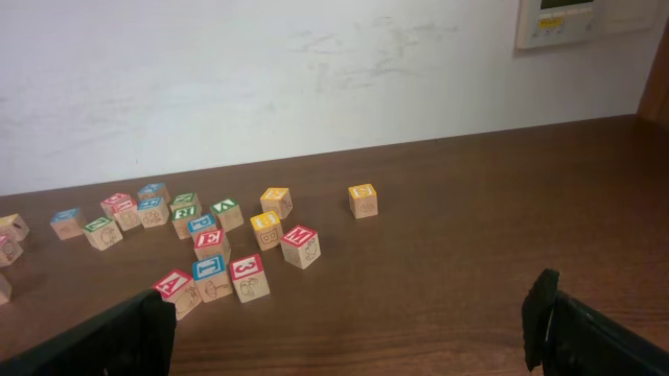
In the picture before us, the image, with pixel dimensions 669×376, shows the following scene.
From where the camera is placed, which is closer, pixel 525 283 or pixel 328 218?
pixel 525 283

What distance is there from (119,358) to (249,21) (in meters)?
0.538

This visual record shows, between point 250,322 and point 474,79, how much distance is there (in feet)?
1.705

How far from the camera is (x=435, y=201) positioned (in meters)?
0.449

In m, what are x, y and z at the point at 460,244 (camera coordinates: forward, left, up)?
(0.368, -0.140, -0.062)

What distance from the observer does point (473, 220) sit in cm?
40.3

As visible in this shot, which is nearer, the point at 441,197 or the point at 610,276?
the point at 610,276

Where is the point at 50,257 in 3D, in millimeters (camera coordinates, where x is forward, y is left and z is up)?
(442, 370, -92)

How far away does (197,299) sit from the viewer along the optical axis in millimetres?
333

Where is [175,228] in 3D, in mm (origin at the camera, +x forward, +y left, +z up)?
(468, 217, -56)

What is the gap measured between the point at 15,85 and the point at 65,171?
16.0 cm

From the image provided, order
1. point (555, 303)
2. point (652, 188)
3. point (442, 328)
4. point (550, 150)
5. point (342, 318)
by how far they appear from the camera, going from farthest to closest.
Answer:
point (550, 150), point (652, 188), point (342, 318), point (442, 328), point (555, 303)

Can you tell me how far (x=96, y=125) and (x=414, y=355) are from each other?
62.3cm

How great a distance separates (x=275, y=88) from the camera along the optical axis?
1.875 ft

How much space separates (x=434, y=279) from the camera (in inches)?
13.01

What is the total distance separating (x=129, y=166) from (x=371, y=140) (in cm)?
45.5

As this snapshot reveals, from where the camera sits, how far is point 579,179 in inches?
17.90

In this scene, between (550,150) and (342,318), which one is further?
(550,150)

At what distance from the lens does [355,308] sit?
311 mm

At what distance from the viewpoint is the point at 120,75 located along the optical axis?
547 millimetres

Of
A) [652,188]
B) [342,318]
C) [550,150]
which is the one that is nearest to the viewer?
[342,318]

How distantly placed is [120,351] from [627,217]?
0.480m

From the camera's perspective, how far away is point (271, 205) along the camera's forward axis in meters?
0.446
